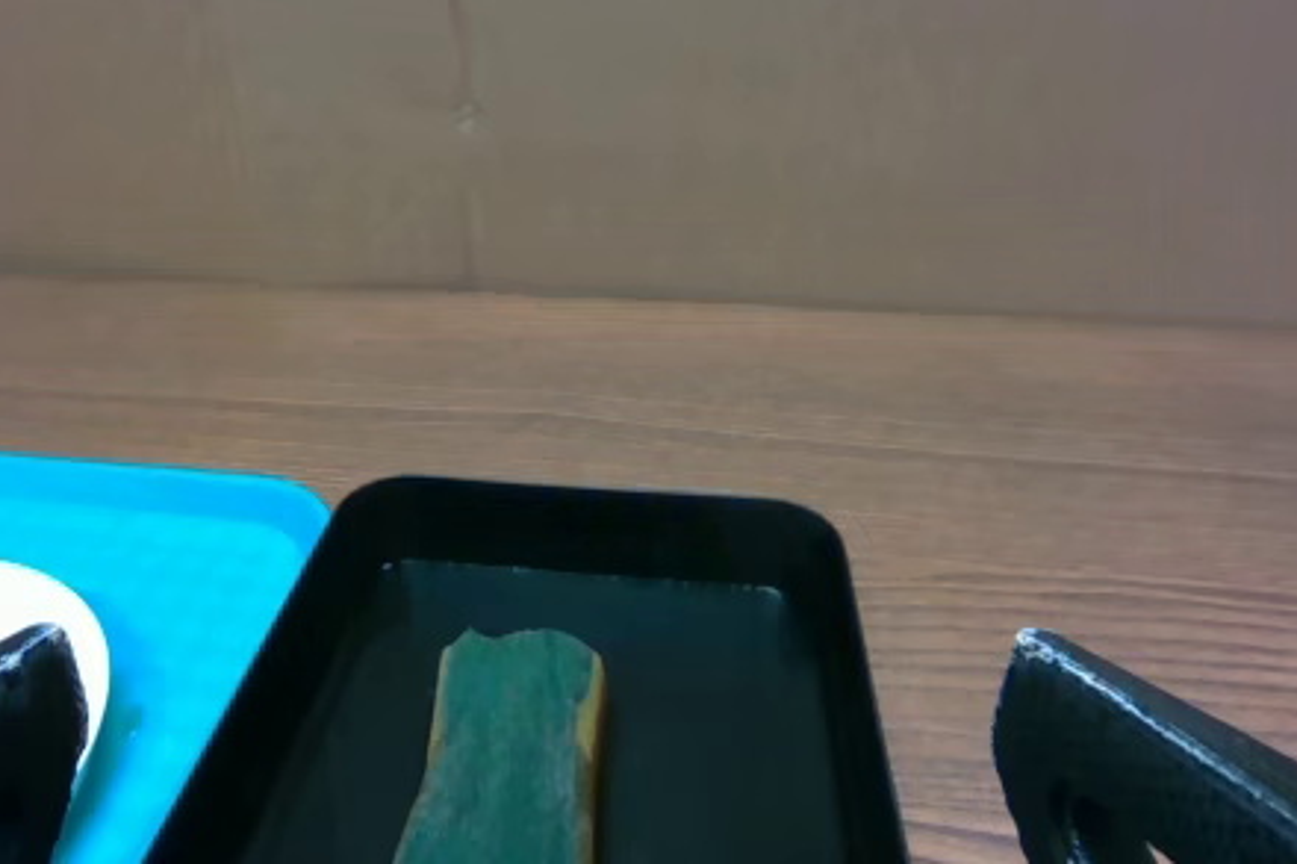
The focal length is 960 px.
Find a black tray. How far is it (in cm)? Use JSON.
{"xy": [697, 582], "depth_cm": 37.0}
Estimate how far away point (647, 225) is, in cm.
61.0
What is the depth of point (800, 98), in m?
0.56
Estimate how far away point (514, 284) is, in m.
0.65
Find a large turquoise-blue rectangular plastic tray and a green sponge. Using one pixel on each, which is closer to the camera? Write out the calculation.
Large turquoise-blue rectangular plastic tray: at (178, 544), depth ≈ 40.8 cm
Green sponge: at (505, 794), depth ≈ 26.3 cm
Depths: 26.3 < 40.8
Closer: green sponge
